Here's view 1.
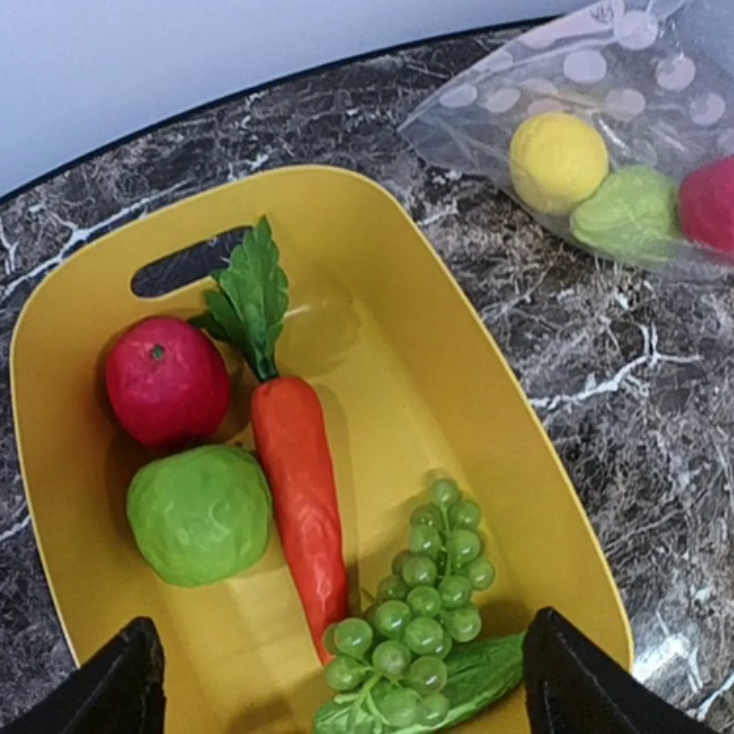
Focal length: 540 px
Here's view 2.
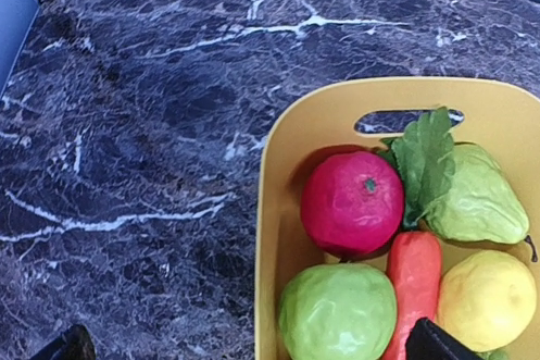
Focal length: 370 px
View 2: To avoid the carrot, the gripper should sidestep left.
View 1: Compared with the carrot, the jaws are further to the right in the image.
